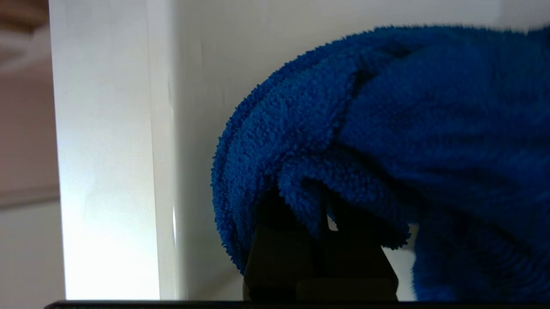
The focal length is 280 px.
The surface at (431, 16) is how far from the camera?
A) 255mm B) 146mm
B)
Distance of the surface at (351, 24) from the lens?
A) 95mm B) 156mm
B)
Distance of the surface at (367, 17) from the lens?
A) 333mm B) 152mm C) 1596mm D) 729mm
B)
